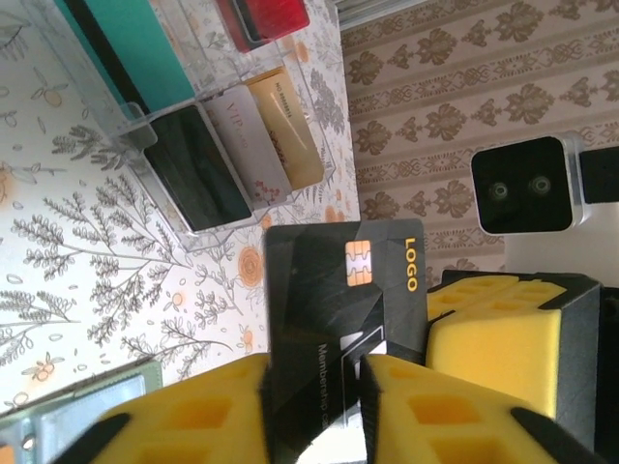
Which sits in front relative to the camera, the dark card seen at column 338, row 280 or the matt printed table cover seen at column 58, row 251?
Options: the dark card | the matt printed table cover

the dark card

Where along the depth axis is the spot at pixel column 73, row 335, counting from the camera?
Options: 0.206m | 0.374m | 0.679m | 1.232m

0.206m

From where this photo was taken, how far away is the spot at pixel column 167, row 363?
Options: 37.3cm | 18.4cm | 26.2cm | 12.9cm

26.2cm

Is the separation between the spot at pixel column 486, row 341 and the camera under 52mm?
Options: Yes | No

No

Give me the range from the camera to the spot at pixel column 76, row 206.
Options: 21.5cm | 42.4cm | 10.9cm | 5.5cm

21.5cm

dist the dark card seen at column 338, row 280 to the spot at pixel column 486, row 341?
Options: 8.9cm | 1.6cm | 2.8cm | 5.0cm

5.0cm

